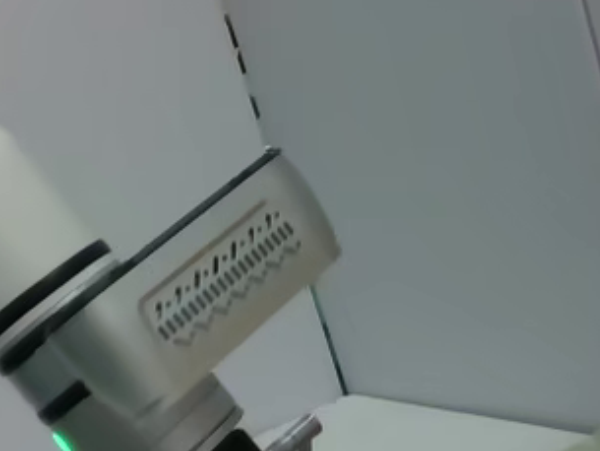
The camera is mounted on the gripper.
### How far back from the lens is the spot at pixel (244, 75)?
1000 millimeters.

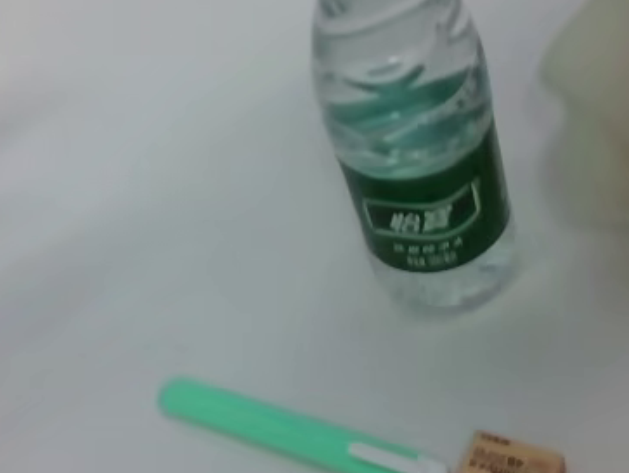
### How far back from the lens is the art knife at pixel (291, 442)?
391 millimeters.

